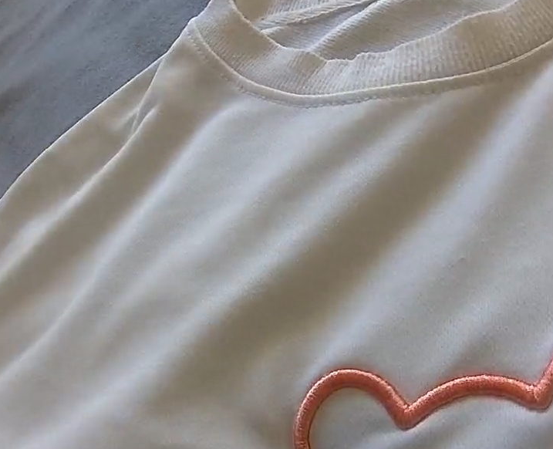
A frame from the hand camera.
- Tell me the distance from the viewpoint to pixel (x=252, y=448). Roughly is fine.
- 0.14 meters.
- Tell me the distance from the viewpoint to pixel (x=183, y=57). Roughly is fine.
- 0.23 meters.
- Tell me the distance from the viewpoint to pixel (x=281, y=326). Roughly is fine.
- 0.16 meters.
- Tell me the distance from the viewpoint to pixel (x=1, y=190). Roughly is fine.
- 0.33 meters.
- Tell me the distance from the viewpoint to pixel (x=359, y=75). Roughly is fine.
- 0.19 meters.
